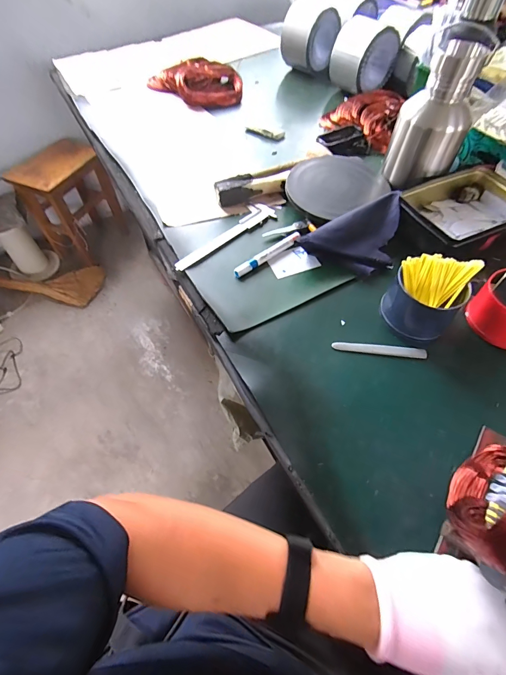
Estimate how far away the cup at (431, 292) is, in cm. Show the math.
Endpoints: (448, 257), (403, 338)
Real size ≈ 13.2 cm
Apparent size = √((448 - 403)² + (338 - 257)²) = 93 px
Focal length ≈ 350 px
Depth = focal length × real size / apparent size = 350 × 13.2 / 93 = 49.7 cm
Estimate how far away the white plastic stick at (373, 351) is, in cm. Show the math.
Endpoints: (330, 345), (427, 354)
Real size ≈ 13.9 cm
Apparent size = √((427 - 330)² + (354 - 345)²) = 97 px
Depth = focal length × real size / apparent size = 350 × 13.9 / 97 = 50.2 cm
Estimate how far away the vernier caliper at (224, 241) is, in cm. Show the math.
Endpoints: (174, 266), (273, 208)
Real size ≈ 20.6 cm
Apparent size = √((273 - 174)² + (266 - 208)²) = 115 px
Depth = focal length × real size / apparent size = 350 × 20.6 / 115 = 62.7 cm
